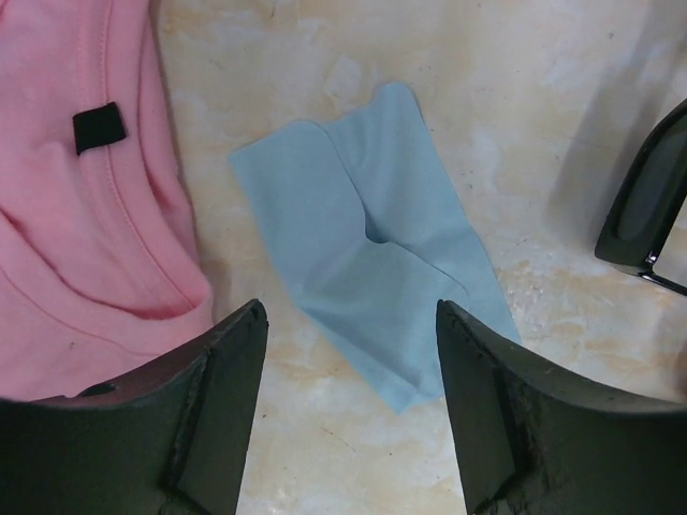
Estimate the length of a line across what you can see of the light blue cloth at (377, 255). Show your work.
True size ~ 13.3 cm
Edges: (317, 125), (441, 395)
Apparent size = sqrt((441 - 317)**2 + (395 - 125)**2) = 297 px
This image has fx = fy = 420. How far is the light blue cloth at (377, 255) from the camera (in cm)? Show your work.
Depth = focal length * true size / apparent size = 420 * 13.3 / 297 = 18.8 cm
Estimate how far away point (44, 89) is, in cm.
16.4
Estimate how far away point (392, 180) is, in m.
0.18
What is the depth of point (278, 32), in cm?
17.4
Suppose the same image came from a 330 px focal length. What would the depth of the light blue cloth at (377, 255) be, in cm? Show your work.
Depth = focal length * true size / apparent size = 330 * 13.3 / 297 = 14.8 cm
